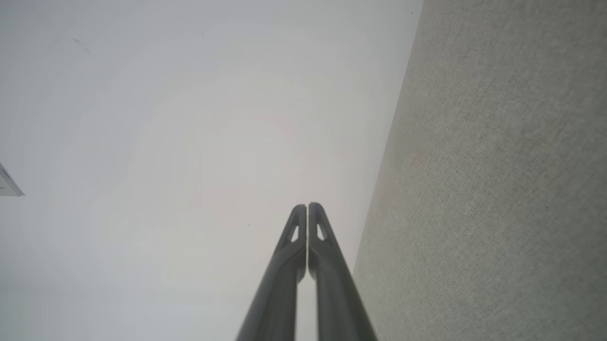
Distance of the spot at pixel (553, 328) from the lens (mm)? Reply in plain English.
The depth of the spot at pixel (553, 328) is 119 millimeters.
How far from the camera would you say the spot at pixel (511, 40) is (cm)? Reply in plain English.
Measured from the camera, the spot at pixel (511, 40) is 15.0 centimeters away.
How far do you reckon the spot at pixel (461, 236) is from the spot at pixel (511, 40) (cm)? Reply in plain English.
Measured point to point, the spot at pixel (461, 236) and the spot at pixel (511, 40) are 15.3 centimeters apart.
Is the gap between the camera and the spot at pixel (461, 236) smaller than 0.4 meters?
Yes.
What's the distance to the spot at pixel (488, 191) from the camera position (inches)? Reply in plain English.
The depth of the spot at pixel (488, 191) is 6.6 inches.
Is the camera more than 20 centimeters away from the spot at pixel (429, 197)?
Yes.
